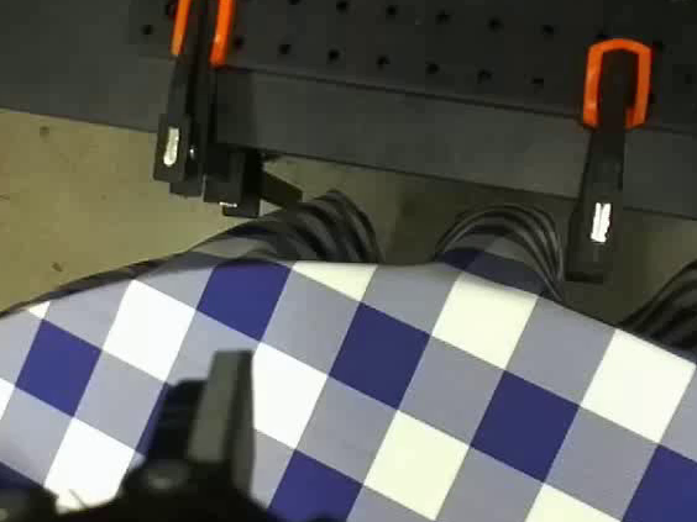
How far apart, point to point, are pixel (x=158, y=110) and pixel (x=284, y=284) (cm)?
11.3 cm
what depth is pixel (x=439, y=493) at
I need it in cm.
47.2 cm
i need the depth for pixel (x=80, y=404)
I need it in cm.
51.3 cm
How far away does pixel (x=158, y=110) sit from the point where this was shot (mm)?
472 mm
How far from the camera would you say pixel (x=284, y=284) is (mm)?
488 mm
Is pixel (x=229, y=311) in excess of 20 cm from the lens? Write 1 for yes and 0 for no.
1
